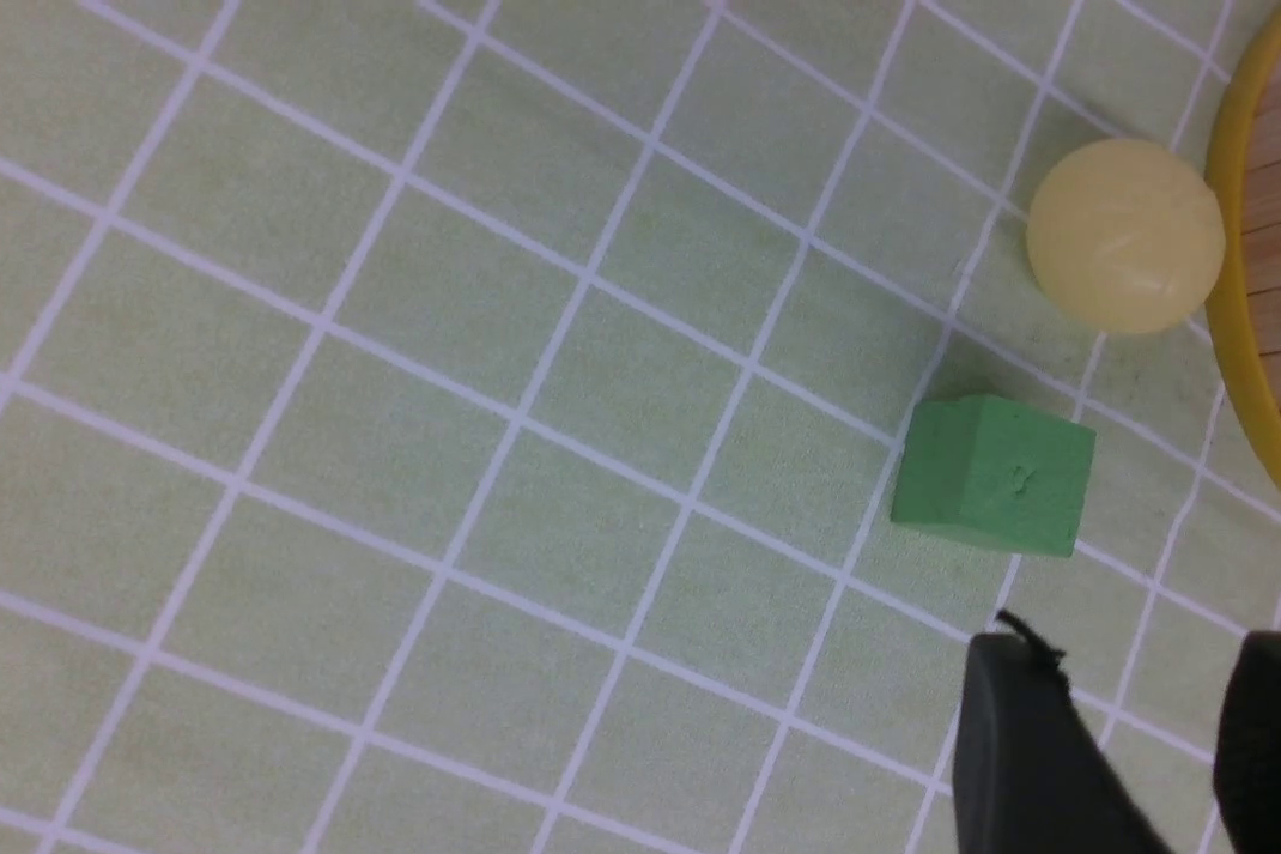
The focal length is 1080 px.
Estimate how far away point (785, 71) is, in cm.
29.1
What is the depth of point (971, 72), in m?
0.314
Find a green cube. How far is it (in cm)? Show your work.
Location: (995, 456)
Opposite edges: (904, 452), (1085, 493)
Apparent span = √((1085 − 904)² + (493 − 452)²) = 186 px
True span ≈ 4.7 cm
Depth = focal length × true span / apparent span = 1080 × 4.7 / 186 = 27.3 cm
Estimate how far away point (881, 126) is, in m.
0.301
